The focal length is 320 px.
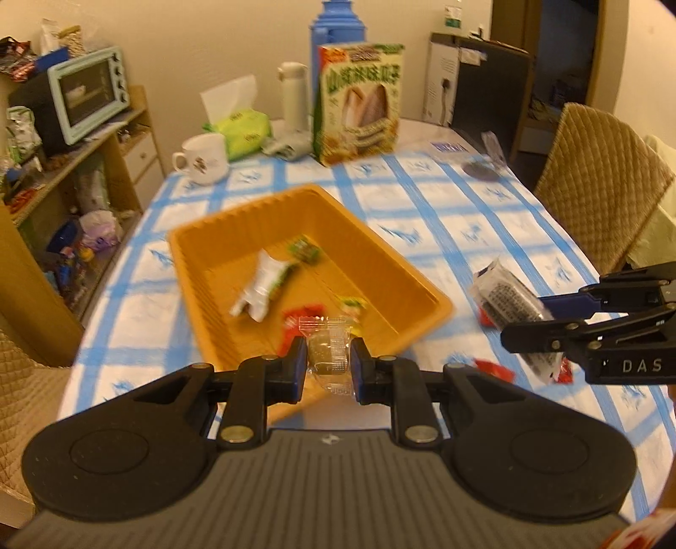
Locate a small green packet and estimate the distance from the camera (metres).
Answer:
(304, 248), 0.405 metres

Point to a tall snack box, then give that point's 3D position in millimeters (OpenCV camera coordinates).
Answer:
(358, 101), at (55, -316, 539)

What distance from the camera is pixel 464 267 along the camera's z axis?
1.311 ft

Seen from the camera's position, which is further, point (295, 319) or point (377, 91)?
point (377, 91)

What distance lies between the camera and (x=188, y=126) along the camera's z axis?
3.879ft

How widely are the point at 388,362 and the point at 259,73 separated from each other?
1.294 meters

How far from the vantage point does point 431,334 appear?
1.061 feet

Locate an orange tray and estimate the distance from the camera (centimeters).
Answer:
[422,281], 29.2 centimeters

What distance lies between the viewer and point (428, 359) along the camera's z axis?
0.989 ft

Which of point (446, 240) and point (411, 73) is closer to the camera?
point (446, 240)

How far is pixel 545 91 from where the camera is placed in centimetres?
221.3

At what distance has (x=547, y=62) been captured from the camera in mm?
1972

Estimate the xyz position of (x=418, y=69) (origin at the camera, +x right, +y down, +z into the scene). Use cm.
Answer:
(36.5, -81.7, 108.2)

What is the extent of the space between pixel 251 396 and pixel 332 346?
0.238ft

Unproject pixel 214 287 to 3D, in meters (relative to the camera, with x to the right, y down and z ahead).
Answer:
(-0.144, 0.025, 0.374)

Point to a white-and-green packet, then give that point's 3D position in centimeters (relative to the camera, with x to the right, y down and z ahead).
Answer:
[263,285], at (-7.3, 2.0, 34.3)

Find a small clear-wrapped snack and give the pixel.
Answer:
(329, 353)

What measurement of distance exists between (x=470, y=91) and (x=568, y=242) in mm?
696

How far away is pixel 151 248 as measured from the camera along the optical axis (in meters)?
0.435

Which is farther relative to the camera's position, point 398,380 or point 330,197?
point 330,197

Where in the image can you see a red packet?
(295, 314)

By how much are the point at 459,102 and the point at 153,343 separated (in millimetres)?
1083

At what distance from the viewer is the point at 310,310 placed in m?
0.325
